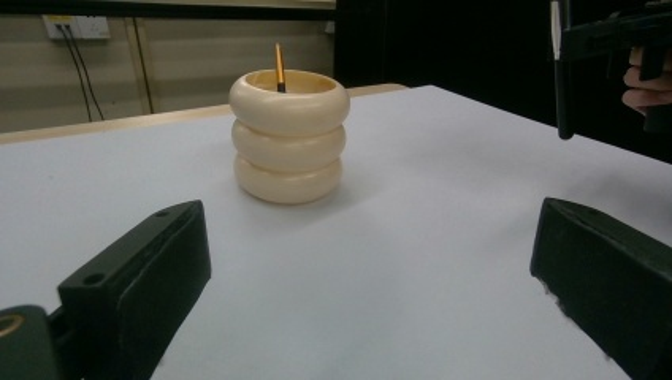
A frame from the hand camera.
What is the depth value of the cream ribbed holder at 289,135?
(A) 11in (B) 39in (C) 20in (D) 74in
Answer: A
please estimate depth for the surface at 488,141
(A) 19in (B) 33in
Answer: A
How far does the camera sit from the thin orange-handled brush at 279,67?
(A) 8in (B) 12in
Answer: B
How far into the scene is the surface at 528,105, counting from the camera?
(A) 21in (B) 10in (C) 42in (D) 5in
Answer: C
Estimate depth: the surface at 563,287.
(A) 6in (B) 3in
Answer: B
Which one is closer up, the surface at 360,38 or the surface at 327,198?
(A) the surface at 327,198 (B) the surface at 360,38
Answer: A
